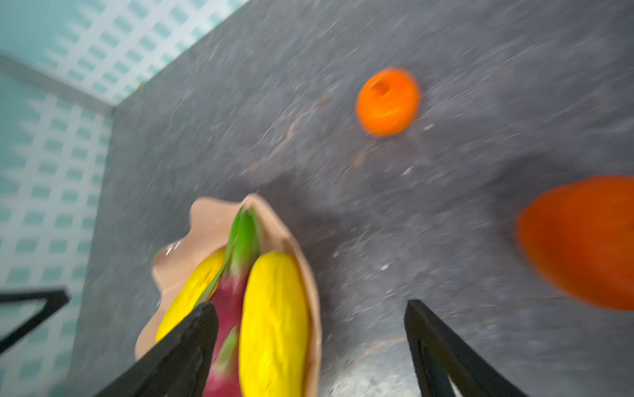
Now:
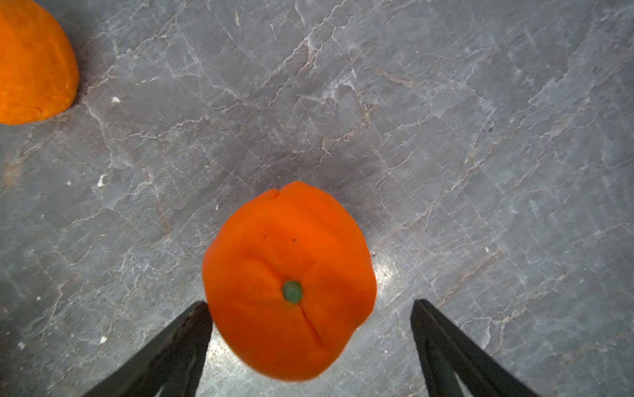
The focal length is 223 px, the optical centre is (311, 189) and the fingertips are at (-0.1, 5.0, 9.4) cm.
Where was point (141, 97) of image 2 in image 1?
[446, 126]
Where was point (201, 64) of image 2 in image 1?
[493, 108]
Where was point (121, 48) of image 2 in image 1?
[439, 100]
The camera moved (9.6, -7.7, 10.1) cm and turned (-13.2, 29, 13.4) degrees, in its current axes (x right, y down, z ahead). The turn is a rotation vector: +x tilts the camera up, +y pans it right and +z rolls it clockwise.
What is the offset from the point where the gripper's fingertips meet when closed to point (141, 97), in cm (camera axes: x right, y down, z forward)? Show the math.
Match in image 1: (446, 126)
Lens distortion: small
With the camera's turn undone = (446, 126) rotated by (13.2, -29, -13.4) degrees = (304, 62)
Shift in x = 304 - 141 = 163 px
Pixels from centre = 304 - 311 = -7 px
Depth = (focal length × move right - pixels from centre × move ahead) / shift = (223 × 9.6 - (-7) × 10.1) / 163 = (2140.8 - (-70.7)) / 163 = 2211.5 / 163 = 13.6 cm
Right of the camera ≈ -10.4 cm
Down from the camera ≈ -5.3 cm
From the fingertips = (right, down, depth) - fingertips = (-10.4, -5.3, 13.6) - (-0.1, 5.0, 9.4) = (-10.3, -10.3, 4.2) cm
Would the fingertips close on that exact spot? no
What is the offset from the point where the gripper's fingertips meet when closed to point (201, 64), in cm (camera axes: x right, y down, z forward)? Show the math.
Match in image 1: (493, 108)
Lens distortion: small
With the camera's turn undone = (493, 108) rotated by (13.2, -29, -13.4) degrees = (337, 44)
Shift in x = 337 - 201 = 136 px
Pixels from centre = 337 - 311 = 26 px
Depth = (focal length × move right - pixels from centre × move ahead) / shift = (223 × 9.6 - 26 × 10.1) / 136 = (2140.8 - 262.6) / 136 = 1878.2 / 136 = 13.8 cm
Right of the camera ≈ -6.9 cm
Down from the camera ≈ -7.3 cm
From the fingertips = (right, down, depth) - fingertips = (-6.9, -7.3, 13.8) - (-0.1, 5.0, 9.4) = (-6.8, -12.3, 4.4) cm
Would the fingertips close on that exact spot? no
